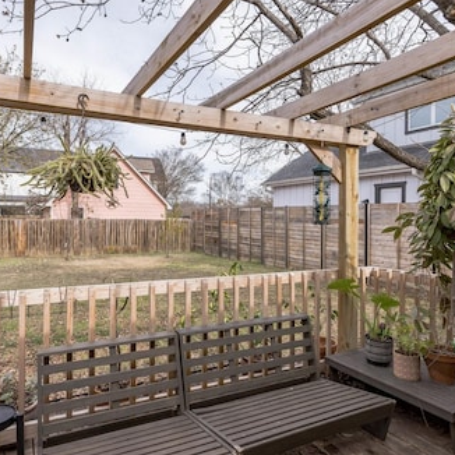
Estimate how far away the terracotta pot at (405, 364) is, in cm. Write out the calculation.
Edges: (406, 354), (406, 381)
True span: about 19.9 cm
Apparent span = 381 - 354 = 27 px
Focal length: about 390 px
Depth = focal length * true span / apparent span = 390 * 19.9 / 27 = 287.4 cm
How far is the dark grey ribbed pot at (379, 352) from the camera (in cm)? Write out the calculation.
Edges: (377, 336), (377, 366)
True span: about 23.6 cm
Apparent span = 366 - 336 = 30 px
Depth = focal length * true span / apparent span = 390 * 23.6 / 30 = 306.8 cm
